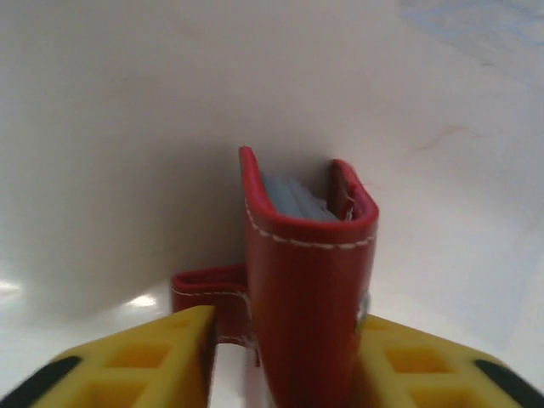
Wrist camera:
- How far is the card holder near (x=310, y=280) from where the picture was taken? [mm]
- 60 millimetres.
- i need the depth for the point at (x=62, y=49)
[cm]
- 8.2 centimetres.
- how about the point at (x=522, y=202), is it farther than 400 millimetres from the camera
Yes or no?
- No.
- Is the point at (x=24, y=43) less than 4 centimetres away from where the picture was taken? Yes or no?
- No.
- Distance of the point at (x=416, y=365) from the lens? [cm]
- 7.2 centimetres.
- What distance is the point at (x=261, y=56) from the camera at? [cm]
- 10.4 centimetres.
